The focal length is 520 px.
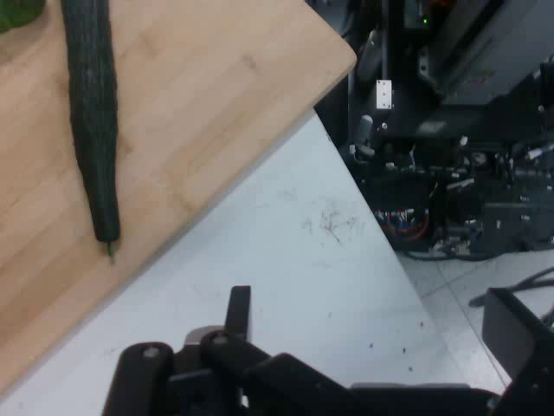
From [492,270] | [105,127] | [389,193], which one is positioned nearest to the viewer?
[105,127]

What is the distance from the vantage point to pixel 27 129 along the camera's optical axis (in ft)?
1.406

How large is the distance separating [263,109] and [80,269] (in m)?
0.192

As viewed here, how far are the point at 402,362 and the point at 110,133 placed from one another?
0.940ft

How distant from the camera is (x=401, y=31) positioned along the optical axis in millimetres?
725

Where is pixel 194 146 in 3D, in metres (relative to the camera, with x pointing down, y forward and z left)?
(-0.049, 0.426, 0.068)

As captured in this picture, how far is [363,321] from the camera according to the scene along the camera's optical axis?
0.412m

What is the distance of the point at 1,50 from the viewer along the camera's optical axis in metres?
0.439

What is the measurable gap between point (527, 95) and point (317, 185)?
503 millimetres

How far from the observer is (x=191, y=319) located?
1.348 feet

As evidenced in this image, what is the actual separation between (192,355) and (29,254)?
1.072 ft

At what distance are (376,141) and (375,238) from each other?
0.392 m

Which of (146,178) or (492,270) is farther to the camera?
(492,270)

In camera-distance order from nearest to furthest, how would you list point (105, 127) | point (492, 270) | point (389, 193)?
point (105, 127) → point (389, 193) → point (492, 270)

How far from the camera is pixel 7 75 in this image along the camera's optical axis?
436 millimetres

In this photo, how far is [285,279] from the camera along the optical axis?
0.417 m

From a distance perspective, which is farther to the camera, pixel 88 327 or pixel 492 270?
pixel 492 270

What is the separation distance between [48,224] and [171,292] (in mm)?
111

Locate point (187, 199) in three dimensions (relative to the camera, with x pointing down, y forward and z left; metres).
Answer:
(-0.006, 0.419, 0.072)

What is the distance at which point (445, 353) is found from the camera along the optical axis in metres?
0.409

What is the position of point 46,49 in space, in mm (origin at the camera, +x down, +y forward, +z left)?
(-131, 439, 192)

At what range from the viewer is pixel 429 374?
0.406 meters

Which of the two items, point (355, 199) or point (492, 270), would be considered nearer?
point (355, 199)
